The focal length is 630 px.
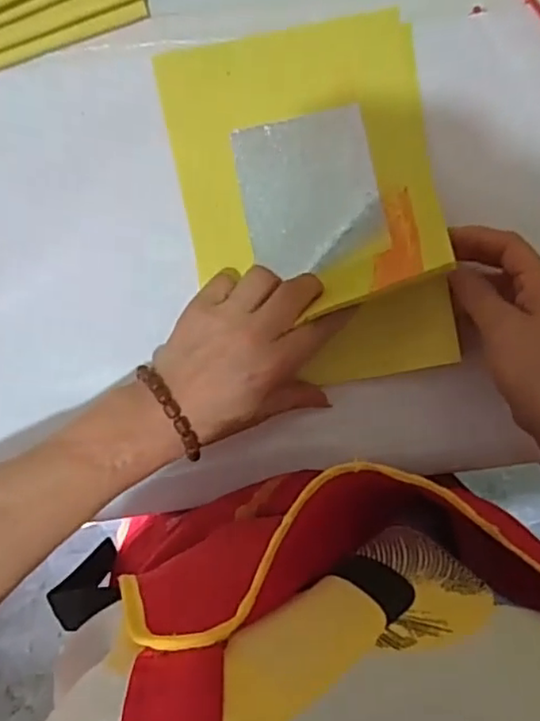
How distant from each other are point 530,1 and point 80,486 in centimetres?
41.7

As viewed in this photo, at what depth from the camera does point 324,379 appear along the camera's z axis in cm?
41.1

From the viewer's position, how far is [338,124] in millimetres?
422

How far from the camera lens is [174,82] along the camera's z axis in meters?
0.41

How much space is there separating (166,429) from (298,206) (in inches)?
6.95

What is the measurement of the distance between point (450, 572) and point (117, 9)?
0.39 metres

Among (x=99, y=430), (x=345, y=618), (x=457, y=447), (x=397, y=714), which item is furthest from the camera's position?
(x=457, y=447)

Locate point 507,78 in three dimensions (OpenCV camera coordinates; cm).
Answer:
(15.8, -18.7, 42.5)

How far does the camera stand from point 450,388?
1.315 ft

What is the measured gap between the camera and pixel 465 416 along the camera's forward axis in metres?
0.40

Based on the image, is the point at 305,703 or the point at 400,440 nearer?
the point at 305,703

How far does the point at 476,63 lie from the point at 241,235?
0.20 m

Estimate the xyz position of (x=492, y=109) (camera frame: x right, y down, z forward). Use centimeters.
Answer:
(14.8, -16.6, 42.5)

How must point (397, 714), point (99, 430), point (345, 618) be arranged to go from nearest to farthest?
point (397, 714) → point (345, 618) → point (99, 430)

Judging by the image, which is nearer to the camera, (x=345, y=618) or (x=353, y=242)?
(x=345, y=618)

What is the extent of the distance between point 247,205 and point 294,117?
0.07m

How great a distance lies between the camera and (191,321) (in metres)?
0.36

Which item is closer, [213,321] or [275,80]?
[213,321]

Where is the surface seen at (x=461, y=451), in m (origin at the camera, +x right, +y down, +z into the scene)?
(0.121, 0.058, 0.395)

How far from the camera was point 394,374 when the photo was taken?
413 millimetres

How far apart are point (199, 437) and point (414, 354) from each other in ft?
0.49

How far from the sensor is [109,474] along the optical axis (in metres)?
0.33

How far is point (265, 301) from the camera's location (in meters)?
0.36
